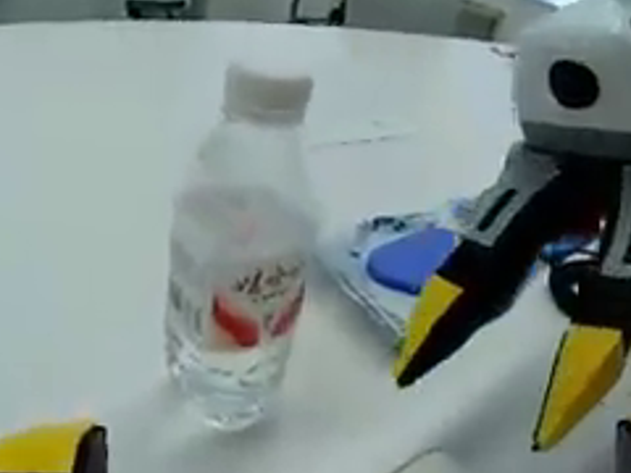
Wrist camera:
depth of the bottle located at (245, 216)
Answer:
The distance from the camera to the bottle located at (245, 216) is 20.3 centimeters.
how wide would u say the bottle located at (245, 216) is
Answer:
A gripper closing on the bottle located at (245, 216) needs an opening of about 5.7 centimeters.
